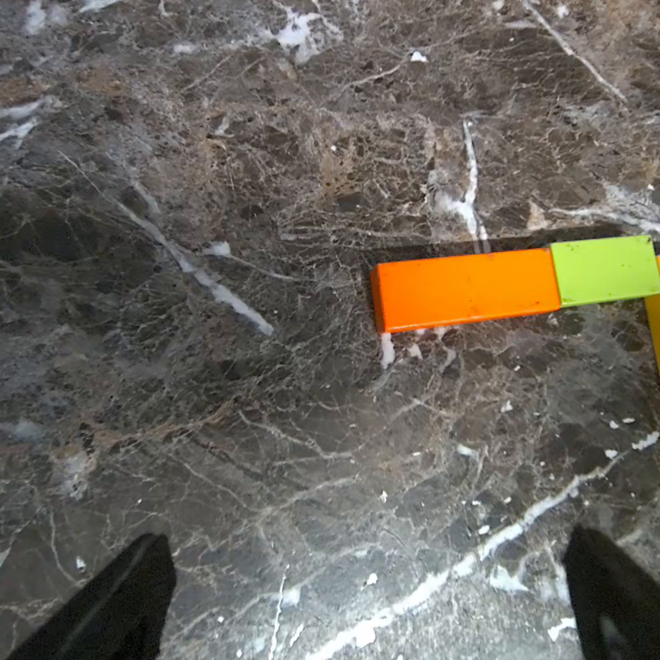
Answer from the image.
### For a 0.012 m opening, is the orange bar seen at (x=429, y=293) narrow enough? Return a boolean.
False

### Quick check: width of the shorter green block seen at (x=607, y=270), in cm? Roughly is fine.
About 3 cm.

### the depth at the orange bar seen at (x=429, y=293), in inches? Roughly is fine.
About 8 in.

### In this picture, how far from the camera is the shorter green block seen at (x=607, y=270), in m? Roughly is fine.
About 0.22 m.

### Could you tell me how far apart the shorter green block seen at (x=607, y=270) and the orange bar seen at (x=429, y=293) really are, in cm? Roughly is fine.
About 10 cm.

